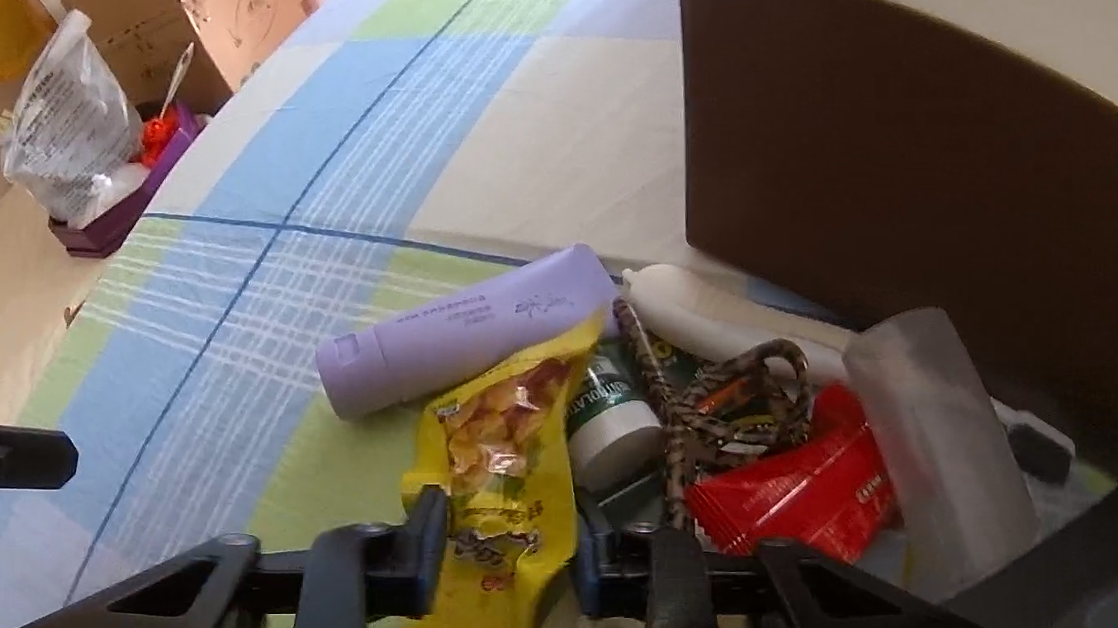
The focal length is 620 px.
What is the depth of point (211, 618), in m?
0.064
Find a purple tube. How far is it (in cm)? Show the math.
Location: (424, 350)
Opposite edges: (321, 380), (614, 283)
Apparent span = √((614 - 321)² + (380 - 283)²) = 309 px
Real span ≈ 11.1 cm
Depth = focal length · real span / apparent span = 620 · 11.1 / 309 = 22.3 cm
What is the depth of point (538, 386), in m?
0.170
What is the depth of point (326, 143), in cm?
32.4
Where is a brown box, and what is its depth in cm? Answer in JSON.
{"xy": [925, 96], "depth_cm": 11.3}
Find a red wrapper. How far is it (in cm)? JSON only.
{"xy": [828, 495], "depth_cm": 14.3}
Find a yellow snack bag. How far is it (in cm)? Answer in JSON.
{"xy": [494, 436], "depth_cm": 16.6}
